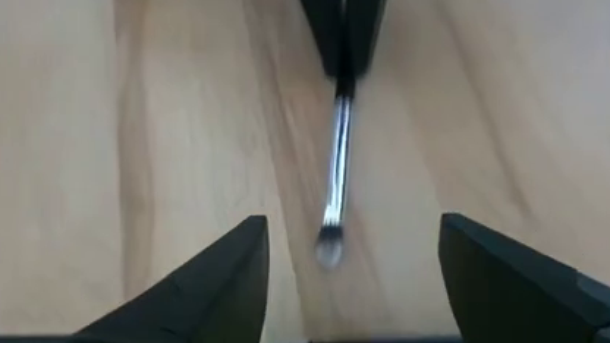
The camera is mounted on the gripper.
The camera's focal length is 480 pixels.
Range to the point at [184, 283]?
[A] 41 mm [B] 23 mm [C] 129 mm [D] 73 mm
[D]
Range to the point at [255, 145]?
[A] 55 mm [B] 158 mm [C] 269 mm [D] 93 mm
[B]
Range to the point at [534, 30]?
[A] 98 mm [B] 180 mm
[B]
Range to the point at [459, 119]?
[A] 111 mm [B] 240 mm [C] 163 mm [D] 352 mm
[C]
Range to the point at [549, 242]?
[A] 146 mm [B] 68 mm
[A]
